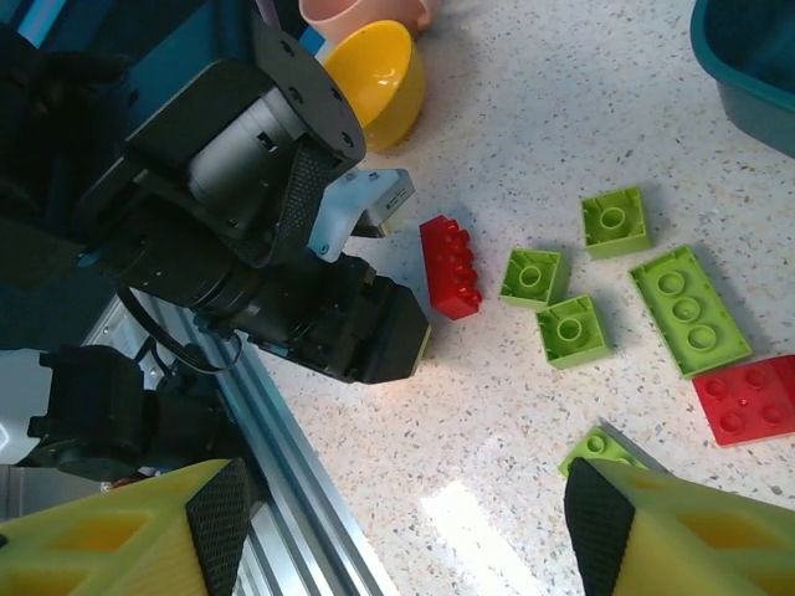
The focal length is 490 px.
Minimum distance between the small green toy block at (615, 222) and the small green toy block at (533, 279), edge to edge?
Around 13 mm.
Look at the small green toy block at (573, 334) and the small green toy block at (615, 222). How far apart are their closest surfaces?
Around 23 mm.
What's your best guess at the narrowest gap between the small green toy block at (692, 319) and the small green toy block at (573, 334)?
Around 23 mm.
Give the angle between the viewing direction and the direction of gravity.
Around 41°.
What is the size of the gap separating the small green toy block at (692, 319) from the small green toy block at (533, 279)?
Around 34 mm.
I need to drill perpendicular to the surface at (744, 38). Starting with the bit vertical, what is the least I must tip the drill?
Around 82°.
